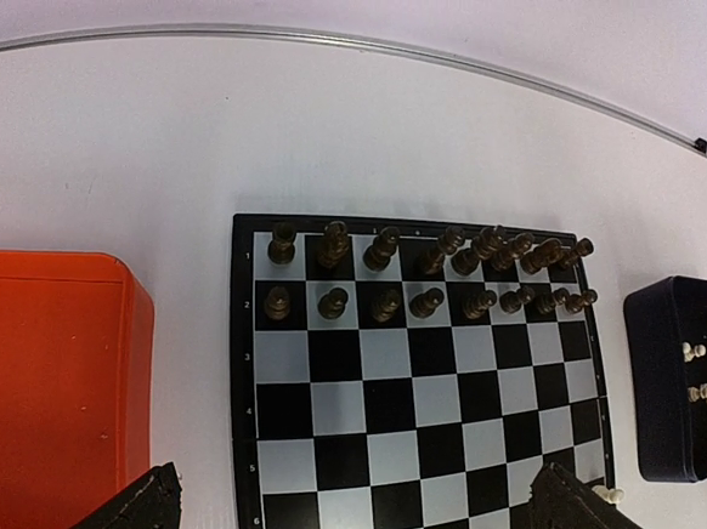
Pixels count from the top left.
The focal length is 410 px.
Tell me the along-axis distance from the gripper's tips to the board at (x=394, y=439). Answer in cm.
11.2
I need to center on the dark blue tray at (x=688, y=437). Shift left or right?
right
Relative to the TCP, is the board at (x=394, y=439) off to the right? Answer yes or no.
yes
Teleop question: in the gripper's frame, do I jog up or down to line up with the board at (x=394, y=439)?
down
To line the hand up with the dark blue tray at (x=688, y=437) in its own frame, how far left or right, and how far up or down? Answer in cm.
26.8 to the right, 12.9 down
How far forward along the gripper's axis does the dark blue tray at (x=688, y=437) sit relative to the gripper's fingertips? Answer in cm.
10.6
